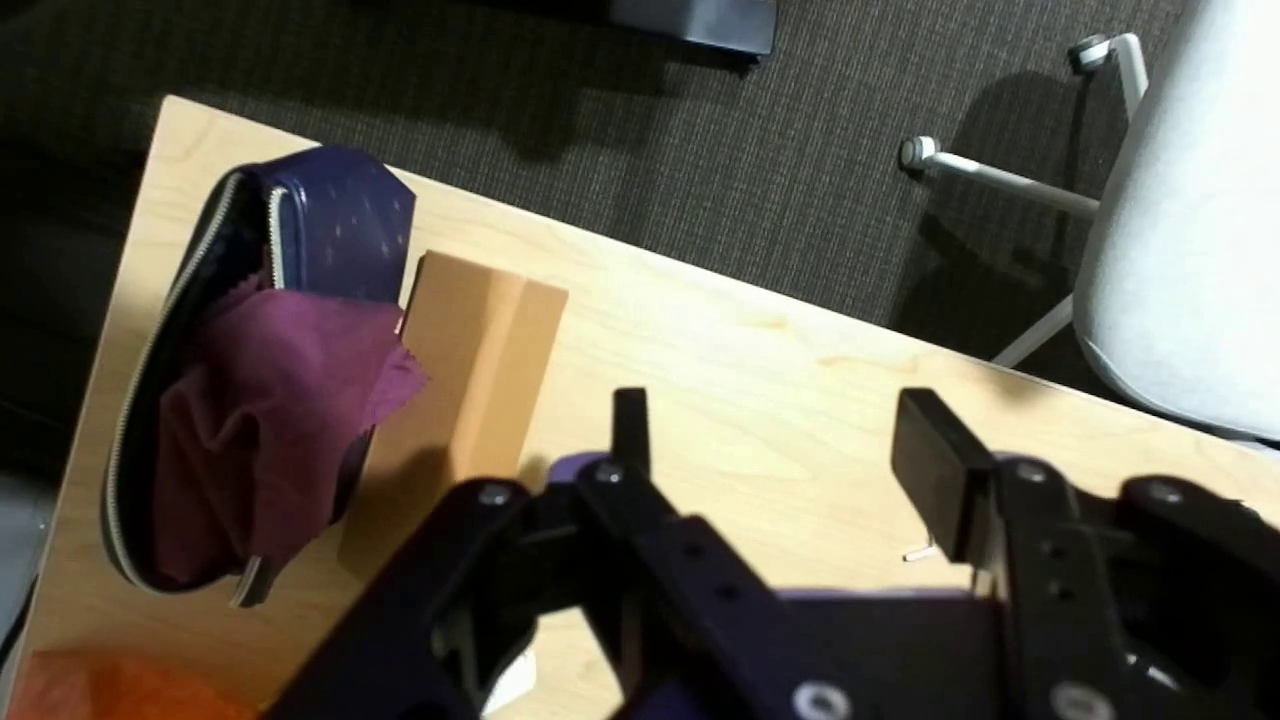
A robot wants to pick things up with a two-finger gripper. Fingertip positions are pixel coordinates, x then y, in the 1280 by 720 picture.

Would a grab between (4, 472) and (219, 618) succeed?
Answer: No

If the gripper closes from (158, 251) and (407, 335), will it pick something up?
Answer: Yes

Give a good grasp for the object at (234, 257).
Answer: [[136, 335], [394, 426]]

